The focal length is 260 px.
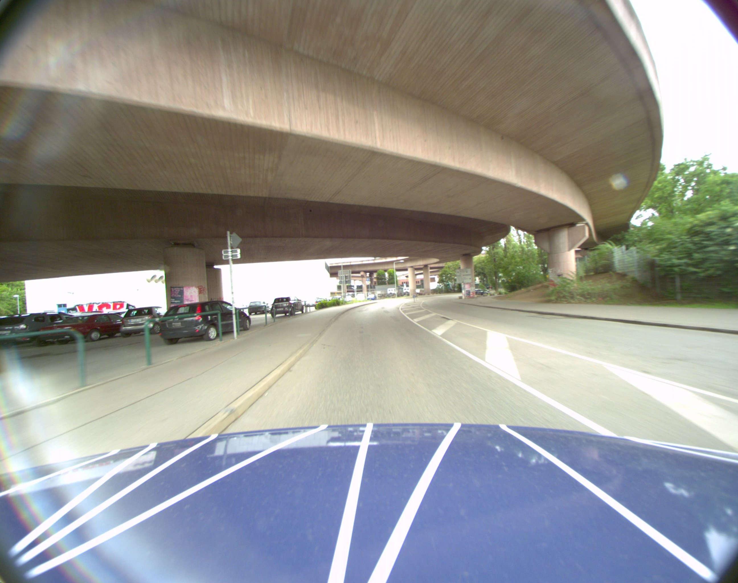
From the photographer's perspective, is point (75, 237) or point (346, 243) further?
point (346, 243)

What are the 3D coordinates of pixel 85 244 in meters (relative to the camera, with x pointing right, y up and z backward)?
(-14.14, 2.50, -12.87)

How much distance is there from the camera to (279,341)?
876 centimetres

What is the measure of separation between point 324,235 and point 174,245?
8.66 m

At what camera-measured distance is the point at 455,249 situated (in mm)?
33420

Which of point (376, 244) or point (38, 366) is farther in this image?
point (376, 244)

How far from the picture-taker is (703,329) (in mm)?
8037

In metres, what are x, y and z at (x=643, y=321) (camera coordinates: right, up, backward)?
(10.64, -1.05, -10.12)

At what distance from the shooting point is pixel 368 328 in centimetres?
1229

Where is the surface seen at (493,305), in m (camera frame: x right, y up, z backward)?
(11.05, -0.97, -23.18)

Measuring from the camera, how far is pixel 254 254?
20003mm

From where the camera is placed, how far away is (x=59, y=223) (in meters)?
12.3

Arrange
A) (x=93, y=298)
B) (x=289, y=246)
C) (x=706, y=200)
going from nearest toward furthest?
(x=289, y=246), (x=93, y=298), (x=706, y=200)

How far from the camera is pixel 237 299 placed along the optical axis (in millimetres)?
72496

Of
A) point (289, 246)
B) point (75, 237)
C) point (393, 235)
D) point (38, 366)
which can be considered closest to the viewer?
point (38, 366)

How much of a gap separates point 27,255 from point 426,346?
810 inches

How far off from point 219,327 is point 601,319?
50.8ft

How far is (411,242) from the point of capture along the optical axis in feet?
77.0

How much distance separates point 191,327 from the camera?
342 inches

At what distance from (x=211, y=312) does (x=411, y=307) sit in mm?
20077

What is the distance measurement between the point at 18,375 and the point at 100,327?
7.93m

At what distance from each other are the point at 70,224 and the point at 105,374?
1170cm
